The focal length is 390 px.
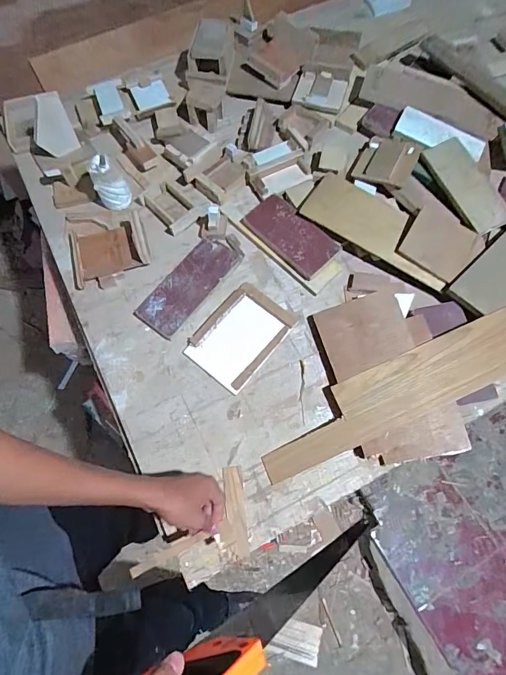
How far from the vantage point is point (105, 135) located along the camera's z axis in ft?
3.087

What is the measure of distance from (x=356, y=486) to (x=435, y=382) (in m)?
0.220

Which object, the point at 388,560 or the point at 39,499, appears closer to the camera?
the point at 39,499

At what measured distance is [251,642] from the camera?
0.401 meters

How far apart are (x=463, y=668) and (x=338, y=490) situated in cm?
83.9

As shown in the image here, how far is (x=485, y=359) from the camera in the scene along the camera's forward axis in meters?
0.671

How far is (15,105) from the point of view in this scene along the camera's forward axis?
3.188 ft

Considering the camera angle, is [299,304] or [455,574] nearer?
[299,304]

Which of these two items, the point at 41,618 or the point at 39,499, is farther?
the point at 39,499

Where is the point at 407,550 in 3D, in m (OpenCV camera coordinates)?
(0.446, 0.615, 1.139)

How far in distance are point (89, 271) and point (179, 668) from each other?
0.676m

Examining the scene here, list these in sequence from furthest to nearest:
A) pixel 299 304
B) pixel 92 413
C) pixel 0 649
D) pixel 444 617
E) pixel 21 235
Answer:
pixel 21 235
pixel 444 617
pixel 92 413
pixel 299 304
pixel 0 649

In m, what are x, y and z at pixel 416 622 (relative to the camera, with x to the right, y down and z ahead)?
(0.457, 0.798, 1.104)

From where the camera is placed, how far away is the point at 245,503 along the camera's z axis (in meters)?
0.655

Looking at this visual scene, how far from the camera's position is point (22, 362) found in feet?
5.319

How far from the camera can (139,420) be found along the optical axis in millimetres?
711

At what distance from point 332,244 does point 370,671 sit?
120.1cm

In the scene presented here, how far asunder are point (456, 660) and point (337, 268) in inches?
43.23

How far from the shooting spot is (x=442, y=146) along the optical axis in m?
0.853

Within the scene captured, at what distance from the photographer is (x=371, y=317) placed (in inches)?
28.39

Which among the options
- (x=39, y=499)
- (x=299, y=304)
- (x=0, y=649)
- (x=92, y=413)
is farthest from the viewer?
(x=92, y=413)

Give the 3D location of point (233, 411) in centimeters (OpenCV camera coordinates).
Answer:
(-3.4, 13.3, 70.7)

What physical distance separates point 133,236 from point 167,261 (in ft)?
0.271
